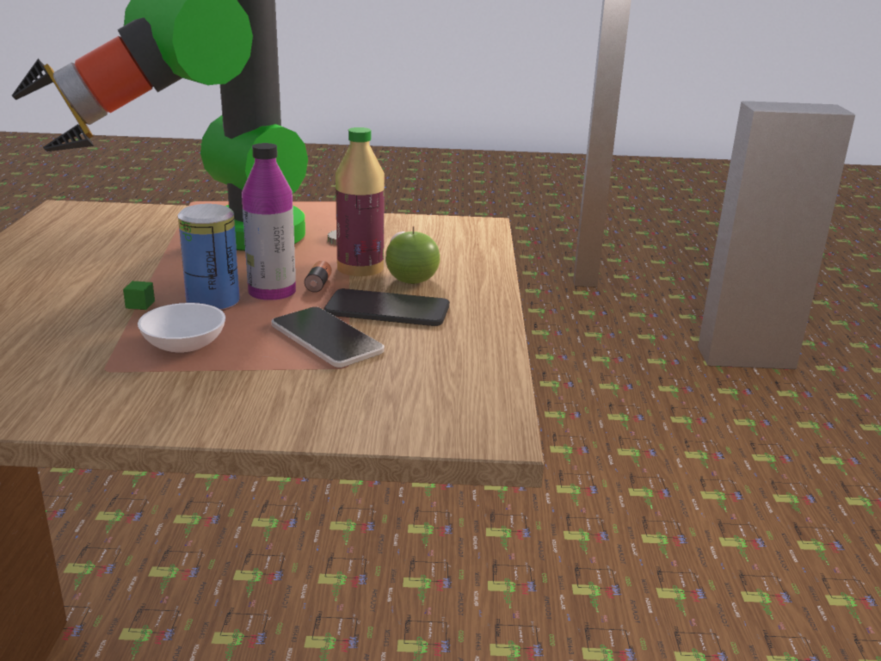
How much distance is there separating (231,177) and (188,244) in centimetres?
23.7

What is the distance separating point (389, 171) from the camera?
5157 mm

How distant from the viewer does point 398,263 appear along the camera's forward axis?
1179 millimetres

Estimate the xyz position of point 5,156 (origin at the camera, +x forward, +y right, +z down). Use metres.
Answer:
(5.183, -2.525, -1.011)

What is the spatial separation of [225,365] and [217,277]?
14.9 centimetres

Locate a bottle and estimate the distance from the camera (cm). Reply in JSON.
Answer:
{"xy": [268, 228], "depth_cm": 110.8}

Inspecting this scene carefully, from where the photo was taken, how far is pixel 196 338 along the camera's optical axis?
983 mm

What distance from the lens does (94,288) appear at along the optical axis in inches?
45.84

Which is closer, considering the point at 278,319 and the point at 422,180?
the point at 278,319

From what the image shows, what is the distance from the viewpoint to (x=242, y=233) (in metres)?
1.289

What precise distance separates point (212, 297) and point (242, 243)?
0.216 m

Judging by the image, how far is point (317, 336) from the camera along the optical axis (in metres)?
1.039

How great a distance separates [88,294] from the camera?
1.146 meters

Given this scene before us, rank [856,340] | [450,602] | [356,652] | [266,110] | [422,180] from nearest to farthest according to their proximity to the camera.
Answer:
[266,110] → [356,652] → [450,602] → [856,340] → [422,180]

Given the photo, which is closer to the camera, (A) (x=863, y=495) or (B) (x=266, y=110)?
(B) (x=266, y=110)

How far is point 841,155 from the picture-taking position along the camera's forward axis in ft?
9.032

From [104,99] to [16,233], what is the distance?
0.390 meters

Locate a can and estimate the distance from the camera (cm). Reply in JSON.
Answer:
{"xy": [209, 255], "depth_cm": 107.3}

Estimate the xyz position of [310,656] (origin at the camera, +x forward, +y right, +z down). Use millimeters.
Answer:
(1844, -269, 672)
